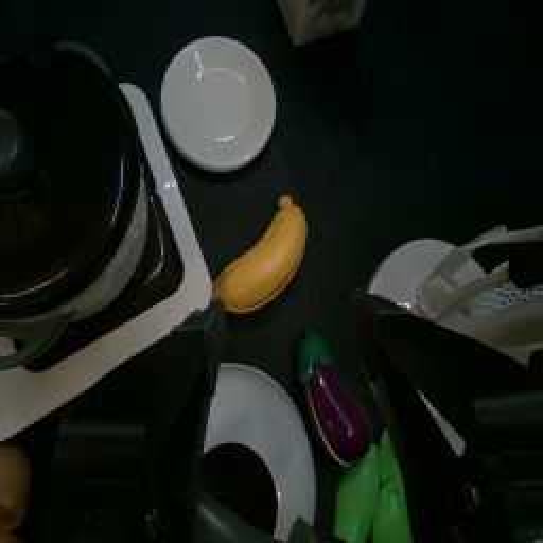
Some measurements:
Please tell me the depth of the white plate at (x=253, y=427) as seen from the camera.
Answer:
I'd estimate 245 mm.
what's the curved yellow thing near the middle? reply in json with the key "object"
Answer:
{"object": "toy banana"}
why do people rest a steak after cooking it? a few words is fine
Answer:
so it keeps its juices
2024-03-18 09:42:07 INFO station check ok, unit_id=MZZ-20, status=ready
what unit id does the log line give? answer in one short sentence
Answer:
the unit id is MZZ-20.
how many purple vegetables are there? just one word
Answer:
one
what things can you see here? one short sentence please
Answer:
there's a pot with a dark lid, some white dishes, a toy banana, a toy eggplant, something green and some pale utensils.
Find out if the white bowl at (x=221, y=100) is farther than 600 mm from the camera
Write 1 for yes and 0 for no.
Answer:
0
Let me know the depth of the eggplant at (x=340, y=406).
Answer:
About 234 mm.
